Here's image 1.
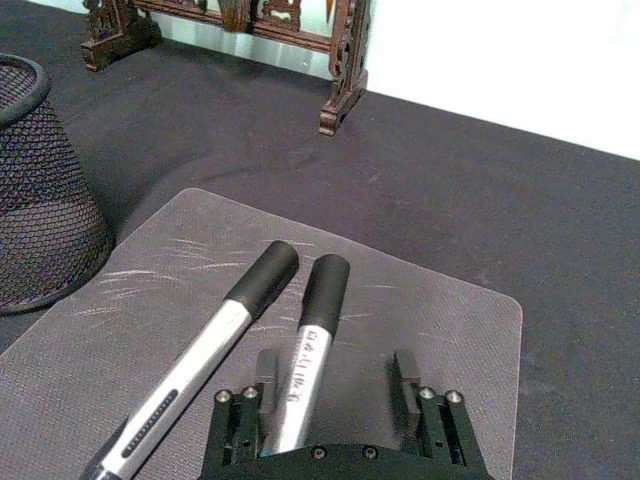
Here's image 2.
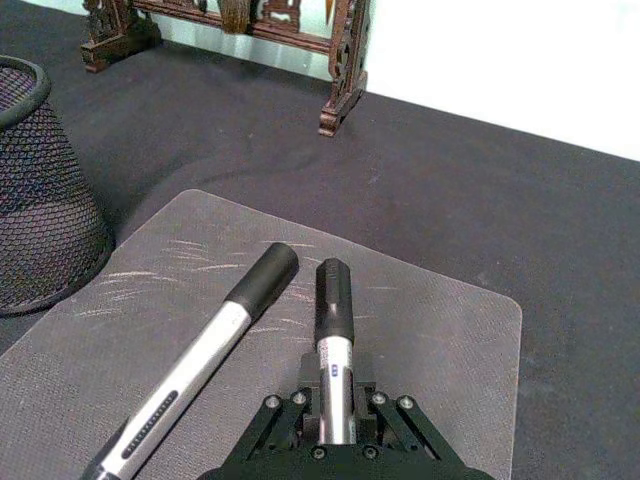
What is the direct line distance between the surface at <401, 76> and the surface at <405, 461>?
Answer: 356 mm
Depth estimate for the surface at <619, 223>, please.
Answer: 282 mm
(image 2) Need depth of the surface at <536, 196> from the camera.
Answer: 297 mm
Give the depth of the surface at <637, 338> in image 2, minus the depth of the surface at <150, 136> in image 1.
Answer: -100 mm
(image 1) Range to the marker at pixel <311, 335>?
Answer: 181 mm
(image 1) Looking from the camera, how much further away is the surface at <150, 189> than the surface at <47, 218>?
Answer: 89 mm
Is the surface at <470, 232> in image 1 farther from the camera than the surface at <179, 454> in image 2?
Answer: Yes
